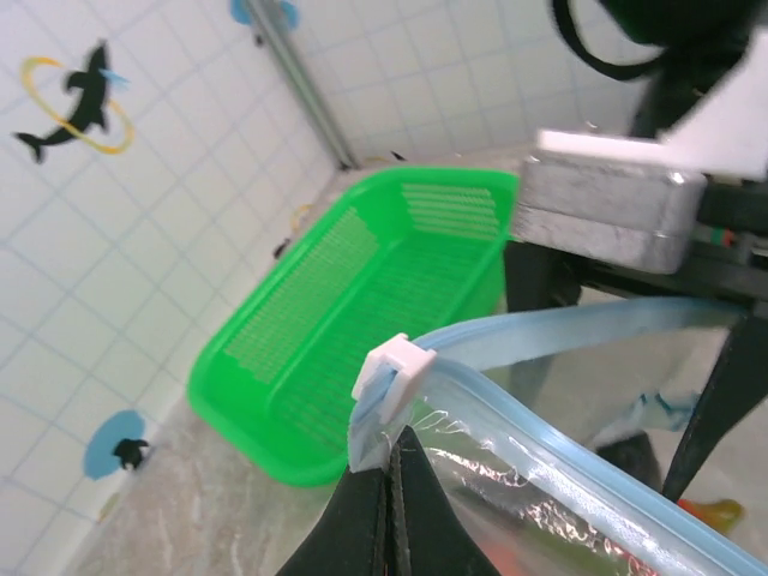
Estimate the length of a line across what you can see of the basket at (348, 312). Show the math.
Actual size ≈ 37.5 cm
Edge pixels: (236, 446), (493, 171)
Size in pixels = sqrt((493 - 236)^2 + (446 - 171)^2) = 376 px
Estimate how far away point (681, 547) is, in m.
0.087
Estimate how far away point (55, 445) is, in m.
0.544
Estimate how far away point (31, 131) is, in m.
0.523
